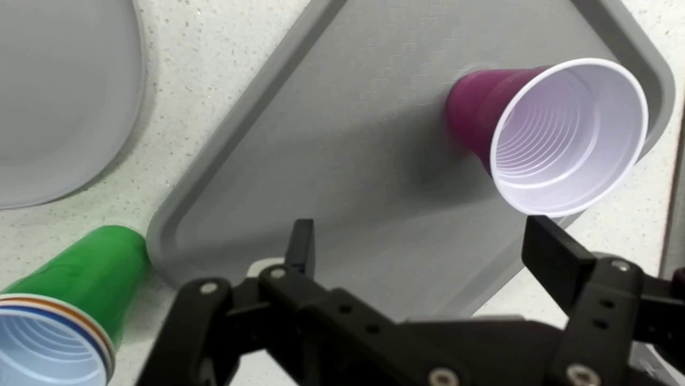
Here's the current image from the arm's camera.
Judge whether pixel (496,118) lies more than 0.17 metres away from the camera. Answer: Yes
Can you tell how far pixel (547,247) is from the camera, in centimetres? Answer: 14.2 centimetres
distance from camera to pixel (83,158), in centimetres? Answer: 31.1 centimetres
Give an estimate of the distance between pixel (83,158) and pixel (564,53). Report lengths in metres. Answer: 0.399 metres
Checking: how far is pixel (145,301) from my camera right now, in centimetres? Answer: 38.2 centimetres
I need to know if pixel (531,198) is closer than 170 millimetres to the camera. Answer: No
